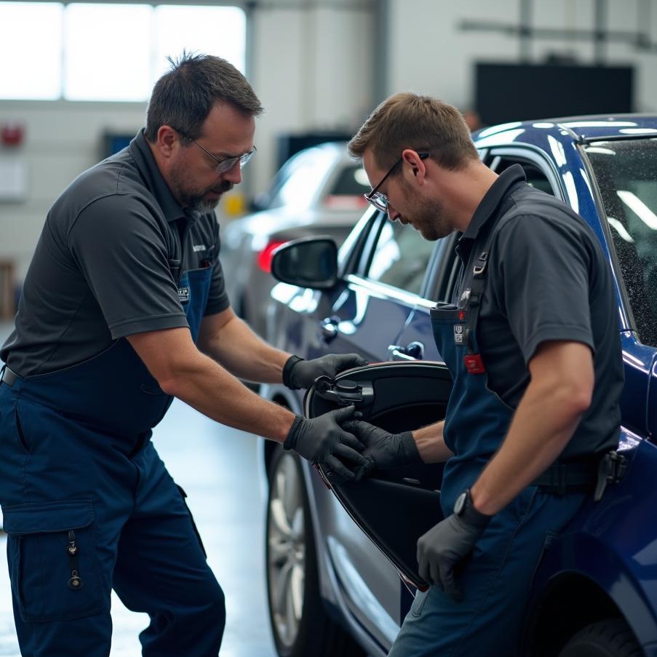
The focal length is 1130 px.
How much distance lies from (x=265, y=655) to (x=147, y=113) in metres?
1.94

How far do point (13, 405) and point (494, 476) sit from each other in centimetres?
120

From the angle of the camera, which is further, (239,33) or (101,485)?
(239,33)

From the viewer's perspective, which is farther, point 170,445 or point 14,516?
point 170,445

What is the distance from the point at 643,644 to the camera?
1673mm

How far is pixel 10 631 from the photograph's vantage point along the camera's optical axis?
391cm

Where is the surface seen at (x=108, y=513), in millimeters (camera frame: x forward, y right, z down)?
(2495, -485, 408)

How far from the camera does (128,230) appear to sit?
2327 millimetres

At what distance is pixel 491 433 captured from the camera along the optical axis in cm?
198

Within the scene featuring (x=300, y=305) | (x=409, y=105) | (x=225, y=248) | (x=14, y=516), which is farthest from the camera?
(x=225, y=248)

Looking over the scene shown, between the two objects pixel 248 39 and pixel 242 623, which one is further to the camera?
pixel 248 39

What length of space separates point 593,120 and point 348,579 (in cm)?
133

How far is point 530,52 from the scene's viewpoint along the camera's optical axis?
1440cm

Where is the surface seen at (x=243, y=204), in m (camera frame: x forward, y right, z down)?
(14.51, -1.10, -1.60)

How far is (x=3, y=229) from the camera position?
14295mm

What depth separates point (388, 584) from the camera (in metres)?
2.65

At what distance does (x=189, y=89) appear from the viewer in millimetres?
2500

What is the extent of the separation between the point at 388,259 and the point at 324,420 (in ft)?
3.62

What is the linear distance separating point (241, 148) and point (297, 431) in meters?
0.65

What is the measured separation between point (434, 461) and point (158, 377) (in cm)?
61

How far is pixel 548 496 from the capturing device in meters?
1.91

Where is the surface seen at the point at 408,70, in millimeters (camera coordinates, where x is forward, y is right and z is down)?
(14014, 998, -3212)

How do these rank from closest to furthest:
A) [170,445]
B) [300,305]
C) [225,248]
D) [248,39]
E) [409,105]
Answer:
1. [409,105]
2. [300,305]
3. [170,445]
4. [225,248]
5. [248,39]
